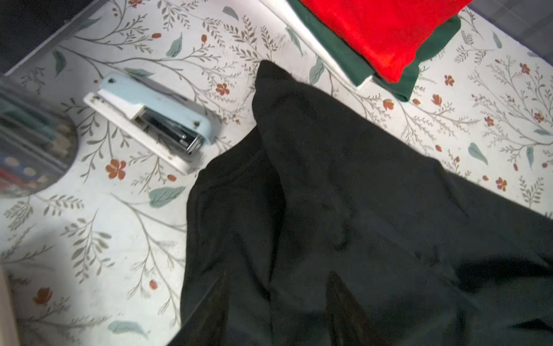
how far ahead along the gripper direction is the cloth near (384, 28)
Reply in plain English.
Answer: The cloth near (384, 28) lies ahead of the gripper tips, along the gripper axis, by 178 mm.
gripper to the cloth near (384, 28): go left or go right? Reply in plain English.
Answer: Relative to my fingers, the cloth near (384, 28) is on my right.
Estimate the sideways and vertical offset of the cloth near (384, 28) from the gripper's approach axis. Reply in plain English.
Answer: The sideways and vertical offset from the gripper's axis to the cloth near (384, 28) is 114 mm right and 123 mm up.
